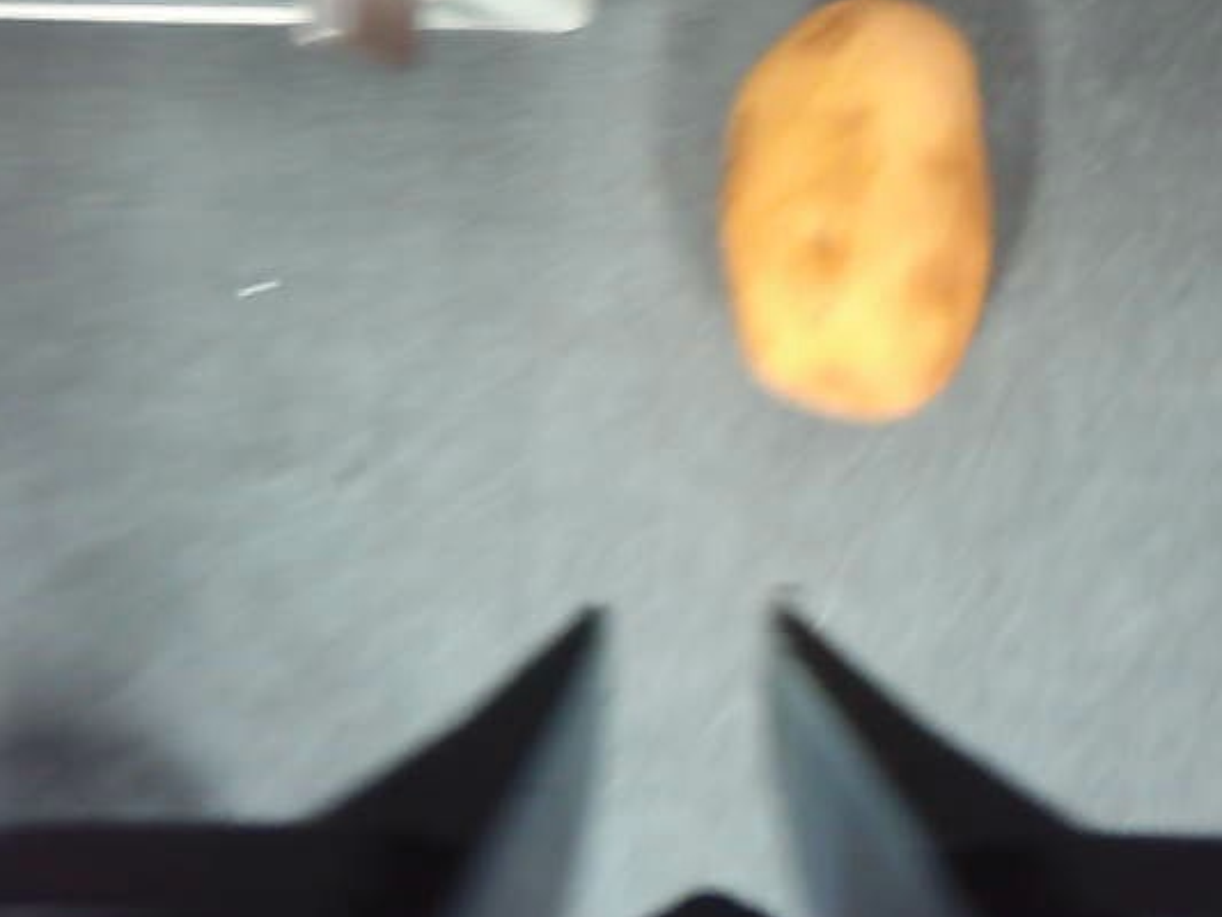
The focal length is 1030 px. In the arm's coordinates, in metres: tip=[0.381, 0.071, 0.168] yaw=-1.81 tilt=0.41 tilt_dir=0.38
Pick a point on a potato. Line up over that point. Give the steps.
Potato: at (854, 223)
Going straight down, the gripper lands at: (827, 499)
Error right in the image ≈ 0.011 m
Error up in the image ≈ 0.066 m
Image right, in the arm's axes = (cos(yaw), sin(yaw)) = (cos(-1.81), sin(-1.81)) = (-0.237, -0.972)
Image up, in the arm's axes = (-sin(yaw), cos(yaw)) = (0.972, -0.237)
Move = error right · image right + error up · image up = 0.011 · (-0.237, -0.972) + 0.066 · (0.972, -0.237) = (0.062, -0.026) m
New position = tip + move = (0.381, 0.071) + (0.062, -0.026) = (0.443, 0.045) m
Distance to move = √(0.062² + (-0.026)²) = 0.067 m
Already lined up (within 0.02 m)? 0.067 ≥ 0.02, so no
